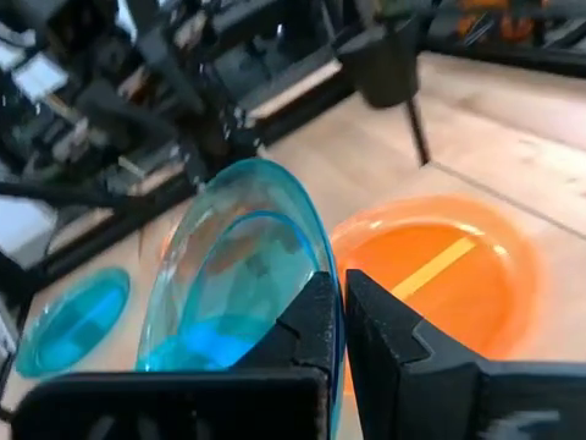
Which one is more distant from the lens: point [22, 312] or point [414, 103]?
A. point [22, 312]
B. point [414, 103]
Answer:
A. point [22, 312]
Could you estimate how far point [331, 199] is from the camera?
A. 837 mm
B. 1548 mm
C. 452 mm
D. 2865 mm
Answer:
C. 452 mm
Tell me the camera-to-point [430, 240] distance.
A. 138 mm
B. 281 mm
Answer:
B. 281 mm
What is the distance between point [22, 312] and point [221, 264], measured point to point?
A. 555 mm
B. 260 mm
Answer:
A. 555 mm
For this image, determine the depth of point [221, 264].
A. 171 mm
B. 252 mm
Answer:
A. 171 mm
